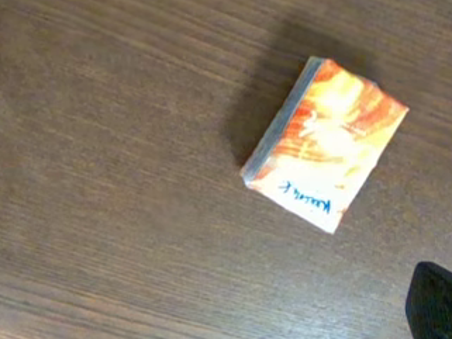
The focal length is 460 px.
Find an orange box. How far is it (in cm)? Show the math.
Position in the image: (327, 142)
Opposite edges: (284, 208), (363, 78)
Apparent size = √((363 - 284)² + (208 - 78)²) = 152 px
True size ≈ 7.4 cm
Distance = focal length · true size / apparent size = 460 · 7.4 / 152 = 22.4 cm
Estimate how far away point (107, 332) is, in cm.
26.5
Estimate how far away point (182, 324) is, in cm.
26.4
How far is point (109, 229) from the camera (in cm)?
25.9
